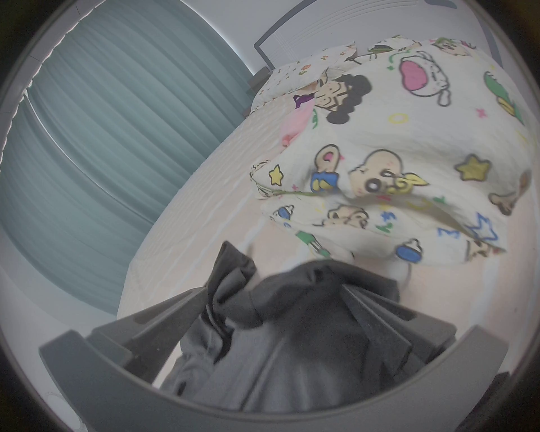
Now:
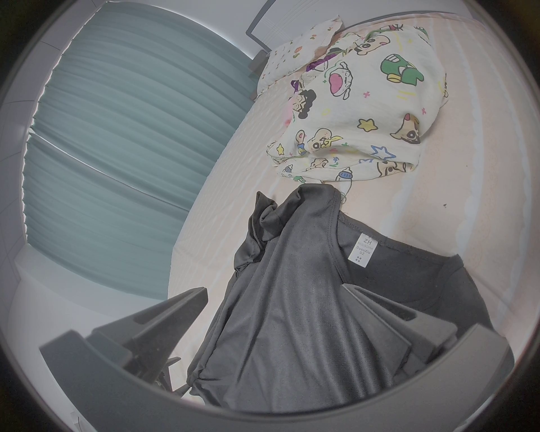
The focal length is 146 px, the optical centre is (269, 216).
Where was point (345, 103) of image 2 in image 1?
[444, 112]
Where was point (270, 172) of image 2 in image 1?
[251, 207]
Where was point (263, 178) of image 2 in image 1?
[238, 213]
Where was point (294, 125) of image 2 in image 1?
[314, 134]
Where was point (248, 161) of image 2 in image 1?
[224, 182]
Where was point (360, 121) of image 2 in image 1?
[470, 158]
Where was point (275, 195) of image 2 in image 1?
[253, 248]
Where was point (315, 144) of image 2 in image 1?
[371, 182]
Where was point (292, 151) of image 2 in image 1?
[300, 182]
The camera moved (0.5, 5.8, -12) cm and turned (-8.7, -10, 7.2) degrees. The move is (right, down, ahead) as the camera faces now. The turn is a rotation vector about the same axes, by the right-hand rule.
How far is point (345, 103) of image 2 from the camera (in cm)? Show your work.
Match in image 1: (444, 112)
Lens distortion: too large to triangulate
Estimated depth ~ 13.0 cm
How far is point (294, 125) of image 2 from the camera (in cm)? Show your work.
Match in image 1: (314, 134)
Lens distortion: too large to triangulate
Estimated depth ~ 20.7 cm
